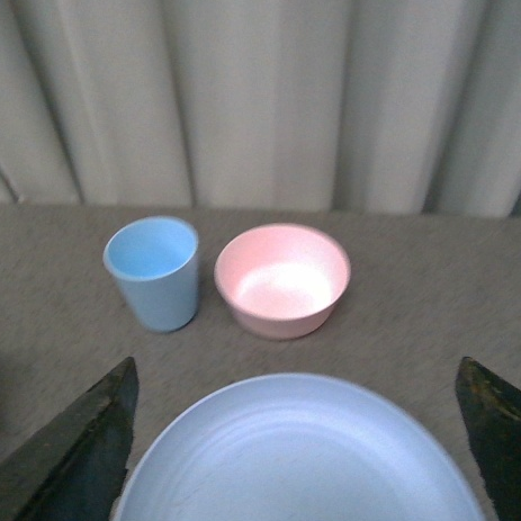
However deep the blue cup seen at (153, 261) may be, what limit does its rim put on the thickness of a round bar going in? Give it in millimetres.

74mm.

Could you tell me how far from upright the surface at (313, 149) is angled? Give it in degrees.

5 degrees.

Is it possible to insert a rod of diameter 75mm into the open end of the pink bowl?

Yes.

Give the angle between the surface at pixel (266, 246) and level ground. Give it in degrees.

68 degrees.

